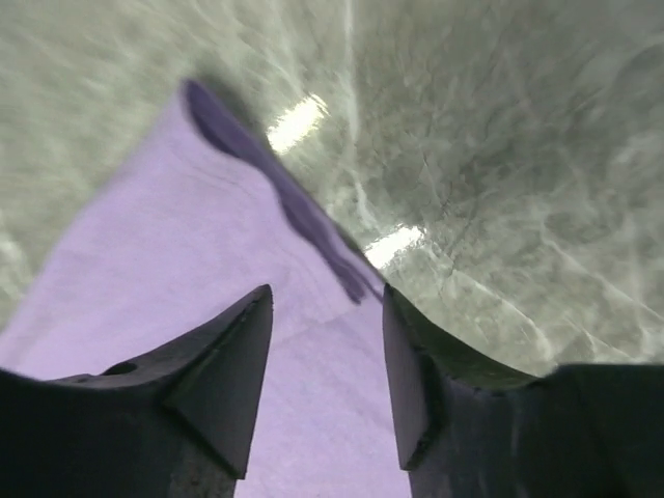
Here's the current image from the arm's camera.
more distant: the spot at pixel [181, 385] or the spot at pixel [531, 218]: The spot at pixel [531, 218]
the spot at pixel [531, 218] to the spot at pixel [618, 59] dist: 6.0 cm
the spot at pixel [91, 82] to the spot at pixel [402, 313] depth separation: 6.3 cm
the spot at pixel [618, 59] depth (from camera): 13.0 cm
estimated 3D distance, the spot at pixel [181, 385] to the spot at pixel [91, 82]: 16.5 cm
farther target (the spot at pixel [259, 188], the spot at pixel [505, 106]): The spot at pixel [259, 188]
dist the spot at pixel [505, 106] to the spot at pixel [402, 313]: 8.6 cm
